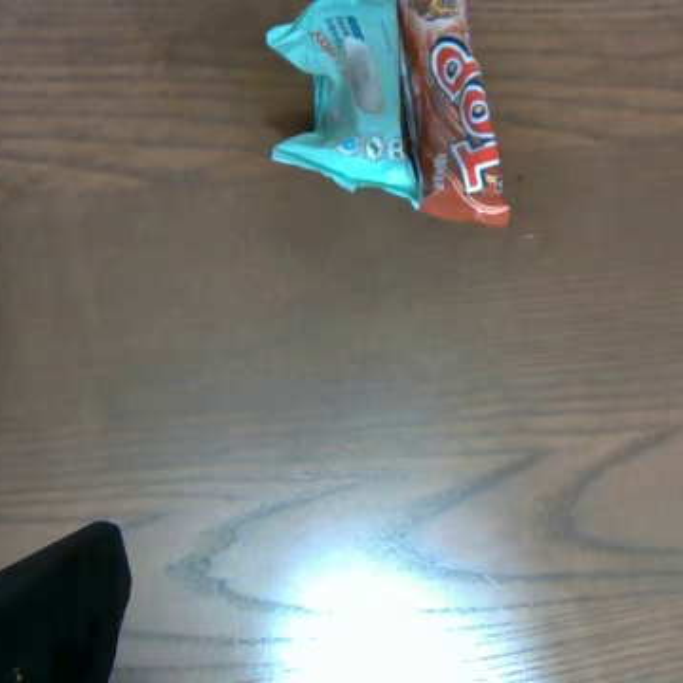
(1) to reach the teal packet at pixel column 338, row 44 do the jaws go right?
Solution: No
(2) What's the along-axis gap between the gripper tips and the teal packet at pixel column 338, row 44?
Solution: Around 0.282m to go.
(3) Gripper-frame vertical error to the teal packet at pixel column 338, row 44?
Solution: Move the gripper 0.071m up.
